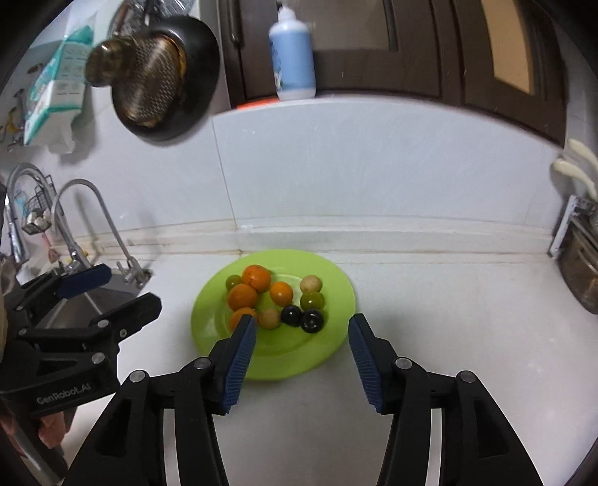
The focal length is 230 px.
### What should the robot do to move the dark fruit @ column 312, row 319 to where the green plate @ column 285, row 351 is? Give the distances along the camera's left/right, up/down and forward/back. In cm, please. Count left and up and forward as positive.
[+3.1, -3.6, -1.0]

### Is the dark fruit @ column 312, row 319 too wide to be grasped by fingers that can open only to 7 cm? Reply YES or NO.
NO

